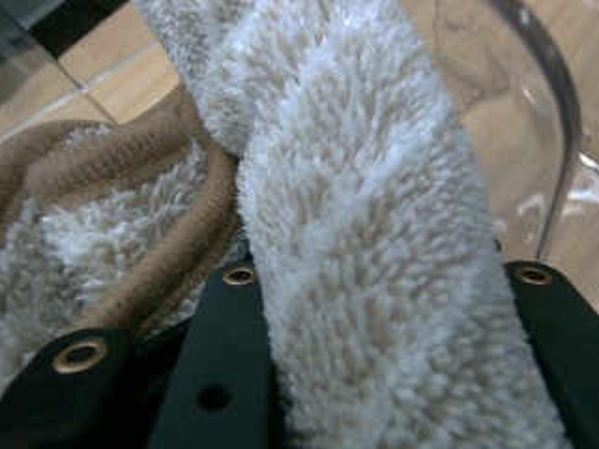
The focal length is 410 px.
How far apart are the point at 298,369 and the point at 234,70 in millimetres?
64

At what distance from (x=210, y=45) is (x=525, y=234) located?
132 mm

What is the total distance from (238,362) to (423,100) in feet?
0.18

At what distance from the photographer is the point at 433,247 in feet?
0.20

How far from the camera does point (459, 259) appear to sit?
0.06 meters

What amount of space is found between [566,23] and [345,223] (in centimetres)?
21.6

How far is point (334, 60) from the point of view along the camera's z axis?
76mm

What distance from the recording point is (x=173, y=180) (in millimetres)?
111

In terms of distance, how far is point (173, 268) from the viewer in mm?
101

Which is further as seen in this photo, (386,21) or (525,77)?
(525,77)

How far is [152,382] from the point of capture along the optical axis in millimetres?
77

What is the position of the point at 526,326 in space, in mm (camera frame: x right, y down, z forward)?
(39, 17, 66)

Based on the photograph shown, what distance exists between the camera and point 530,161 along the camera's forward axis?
168mm

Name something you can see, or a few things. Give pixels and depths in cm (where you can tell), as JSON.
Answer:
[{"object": "curved clear wall", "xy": [556, 120]}, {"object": "towel", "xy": [360, 253], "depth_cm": 6.4}]

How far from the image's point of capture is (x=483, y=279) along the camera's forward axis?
0.200 ft

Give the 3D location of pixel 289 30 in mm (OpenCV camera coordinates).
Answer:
(-2, -39, 81)

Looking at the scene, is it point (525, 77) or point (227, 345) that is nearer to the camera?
point (227, 345)

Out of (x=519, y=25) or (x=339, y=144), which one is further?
(x=519, y=25)
